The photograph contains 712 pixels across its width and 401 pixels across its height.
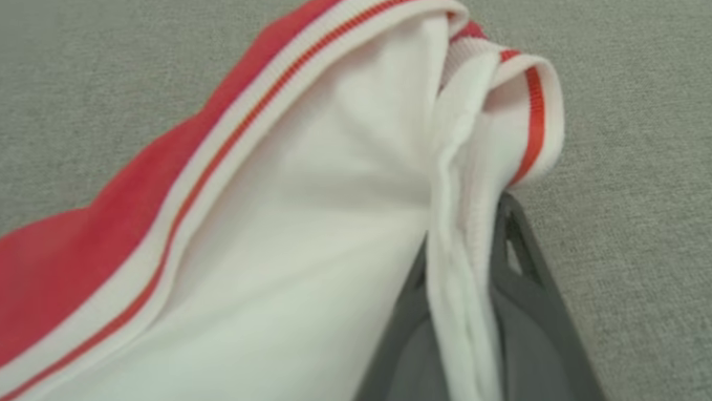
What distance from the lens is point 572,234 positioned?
14.5cm

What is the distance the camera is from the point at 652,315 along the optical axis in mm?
126

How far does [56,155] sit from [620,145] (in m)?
0.196

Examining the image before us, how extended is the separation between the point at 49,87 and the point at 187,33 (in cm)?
5.7

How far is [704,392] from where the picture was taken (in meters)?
0.113

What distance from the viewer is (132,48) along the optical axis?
24.1 cm

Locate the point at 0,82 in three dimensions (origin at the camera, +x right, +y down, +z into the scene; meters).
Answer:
(-0.145, -0.049, 0.239)

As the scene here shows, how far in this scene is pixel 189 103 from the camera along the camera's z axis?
20.8 cm

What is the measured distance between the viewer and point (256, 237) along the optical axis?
0.131 m

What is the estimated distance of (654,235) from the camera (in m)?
0.139

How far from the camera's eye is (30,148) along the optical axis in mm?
207

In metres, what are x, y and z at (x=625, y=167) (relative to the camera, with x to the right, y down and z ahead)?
(0.087, -0.010, 0.155)

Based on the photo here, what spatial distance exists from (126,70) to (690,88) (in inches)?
8.85

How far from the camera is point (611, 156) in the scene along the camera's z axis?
0.159 m

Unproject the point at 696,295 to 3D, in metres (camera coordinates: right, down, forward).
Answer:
(0.092, 0.026, 0.127)

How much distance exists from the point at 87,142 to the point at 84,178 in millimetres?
19
